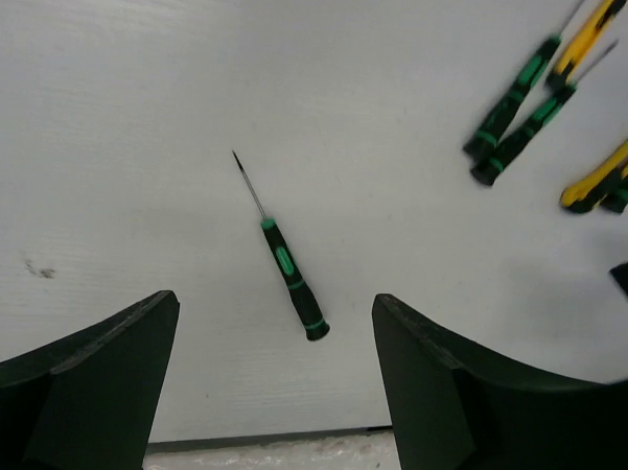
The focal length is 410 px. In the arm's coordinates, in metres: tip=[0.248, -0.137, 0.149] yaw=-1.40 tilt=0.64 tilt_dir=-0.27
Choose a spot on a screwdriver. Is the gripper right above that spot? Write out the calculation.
Screwdriver: at (306, 305)
Spot straight below the gripper: (221, 222)
Error right in the image ≈ 0.055 m
Error up in the image ≈ -0.061 m
Image right, in the arm's axes = (cos(yaw), sin(yaw)) = (cos(-1.40), sin(-1.40)) = (0.170, -0.985)
Image up, in the arm's axes = (-sin(yaw), cos(yaw)) = (0.985, 0.170)
Move = error right × image right + error up × image up = 0.055 × (0.170, -0.985) + (-0.061) × (0.985, 0.170) = (-0.051, -0.065) m
Target = tip + move = (0.248, -0.137) + (-0.051, -0.065) = (0.197, -0.202) m
Distance to move = √((-0.051)² + (-0.065)²) = 0.083 m
Lined up (within 0.02 m)? 0.083 ≥ 0.02, so no
